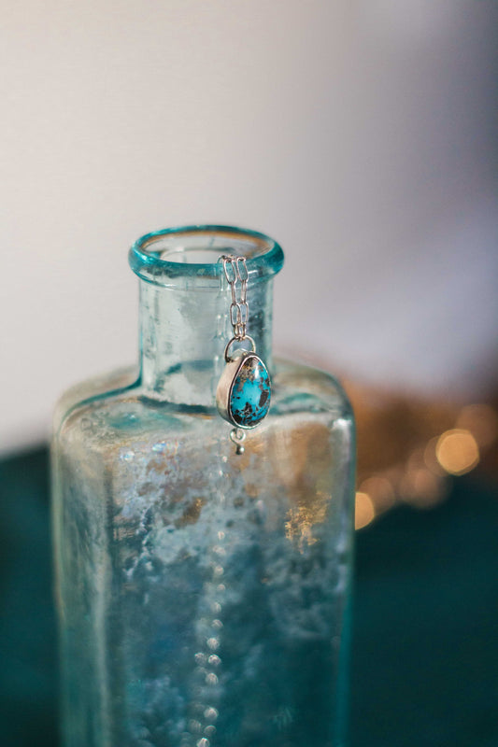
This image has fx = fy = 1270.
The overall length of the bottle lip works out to 3.0 cm.
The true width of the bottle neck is 2.3 cm.
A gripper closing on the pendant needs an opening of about 1.0 cm.
